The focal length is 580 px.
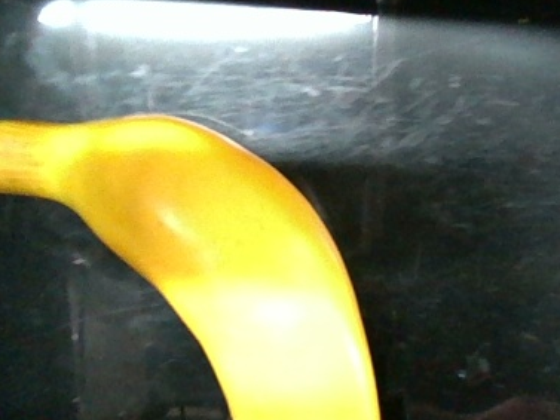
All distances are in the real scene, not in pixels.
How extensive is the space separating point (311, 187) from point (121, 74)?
0.184 ft

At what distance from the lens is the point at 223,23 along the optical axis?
5.86 inches

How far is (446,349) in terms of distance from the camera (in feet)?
0.55

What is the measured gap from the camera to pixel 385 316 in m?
0.16

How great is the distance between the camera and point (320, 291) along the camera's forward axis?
0.383 feet

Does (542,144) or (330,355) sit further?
(542,144)

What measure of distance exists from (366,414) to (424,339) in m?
0.05

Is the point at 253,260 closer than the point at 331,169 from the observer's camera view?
Yes

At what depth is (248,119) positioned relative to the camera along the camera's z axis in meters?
0.15

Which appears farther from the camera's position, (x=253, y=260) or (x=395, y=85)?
(x=395, y=85)

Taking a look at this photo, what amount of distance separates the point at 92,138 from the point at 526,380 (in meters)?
0.14

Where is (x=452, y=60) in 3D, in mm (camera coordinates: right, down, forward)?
(46, -40, 150)

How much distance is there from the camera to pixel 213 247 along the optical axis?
0.12 metres

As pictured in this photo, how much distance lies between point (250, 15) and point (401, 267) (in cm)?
7.9

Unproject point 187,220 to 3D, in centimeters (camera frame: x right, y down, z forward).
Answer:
(-1.8, 0.2, 11.6)

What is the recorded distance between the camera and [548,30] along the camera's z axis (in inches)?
5.81

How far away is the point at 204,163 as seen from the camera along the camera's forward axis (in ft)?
0.39
